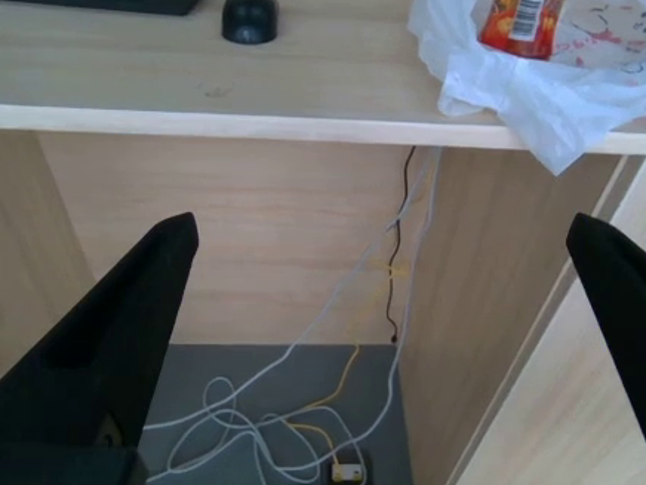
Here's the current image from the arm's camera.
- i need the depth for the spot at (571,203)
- I'd estimate 464 millimetres.
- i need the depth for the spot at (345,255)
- I'd estimate 1055 millimetres.
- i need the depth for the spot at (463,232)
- I'd estimate 761 millimetres.
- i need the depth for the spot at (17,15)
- I'd estimate 465 millimetres.
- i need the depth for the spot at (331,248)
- I'd estimate 1041 millimetres.
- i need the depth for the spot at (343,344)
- I'd estimate 1263 millimetres.
